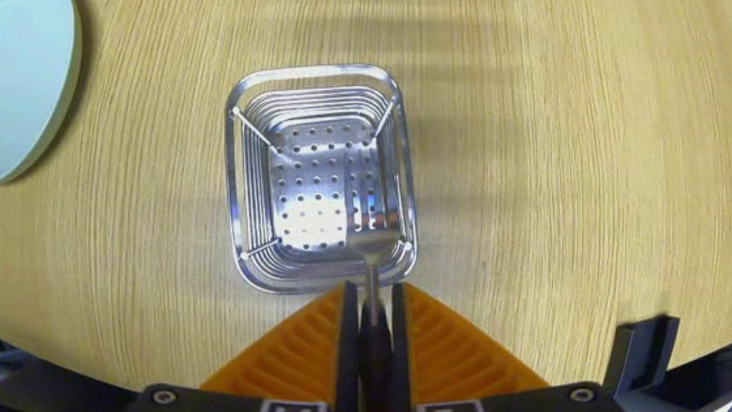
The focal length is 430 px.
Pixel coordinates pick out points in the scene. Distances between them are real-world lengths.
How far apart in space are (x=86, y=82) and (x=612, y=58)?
0.423 metres

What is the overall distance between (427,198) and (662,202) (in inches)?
7.82

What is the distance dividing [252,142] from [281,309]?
0.418 ft

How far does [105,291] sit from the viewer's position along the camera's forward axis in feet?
0.897

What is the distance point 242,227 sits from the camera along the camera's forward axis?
0.270 m

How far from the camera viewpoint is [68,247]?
0.271 m

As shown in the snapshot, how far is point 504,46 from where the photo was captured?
28.1 cm

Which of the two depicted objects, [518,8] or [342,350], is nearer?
[342,350]

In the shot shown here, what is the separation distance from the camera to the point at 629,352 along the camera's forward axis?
263 mm

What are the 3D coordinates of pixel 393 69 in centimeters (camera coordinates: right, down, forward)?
(1.9, -10.6, 27.7)

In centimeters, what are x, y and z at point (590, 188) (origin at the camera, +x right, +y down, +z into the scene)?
(16.5, -0.8, 28.6)

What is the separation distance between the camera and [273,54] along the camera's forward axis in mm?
273

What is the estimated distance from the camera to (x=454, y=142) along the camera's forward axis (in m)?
0.281

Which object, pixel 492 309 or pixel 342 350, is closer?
pixel 342 350

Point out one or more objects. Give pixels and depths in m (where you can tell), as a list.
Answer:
- fork [373, 253]
- round wooden table [577, 89]: 0.284 m
- light blue plate [21, 61]: 0.257 m
- wire cutlery holder [313, 177]

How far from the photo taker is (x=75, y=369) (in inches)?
11.00

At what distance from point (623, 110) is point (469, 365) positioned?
0.939ft
